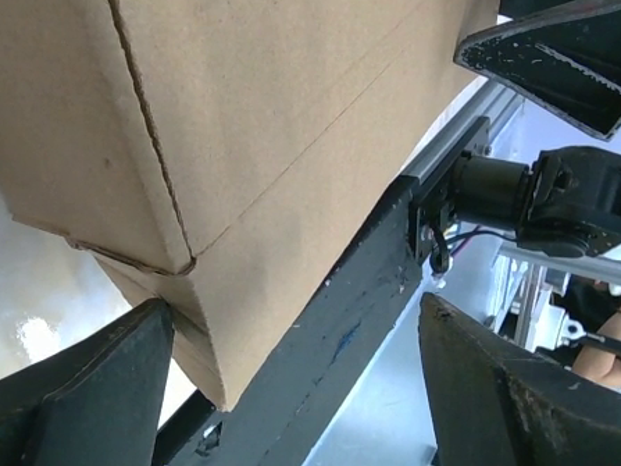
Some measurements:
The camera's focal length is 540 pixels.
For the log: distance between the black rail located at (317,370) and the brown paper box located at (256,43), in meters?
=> It's about 0.266 m.
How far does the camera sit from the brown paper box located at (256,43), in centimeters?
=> Roughly 12.0 cm from the viewpoint.
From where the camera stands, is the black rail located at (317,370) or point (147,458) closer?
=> Closer: point (147,458)
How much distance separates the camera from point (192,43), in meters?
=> About 0.103 m from the camera.
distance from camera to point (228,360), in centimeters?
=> 14.9 cm from the camera.
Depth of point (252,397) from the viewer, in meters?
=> 0.289 m.
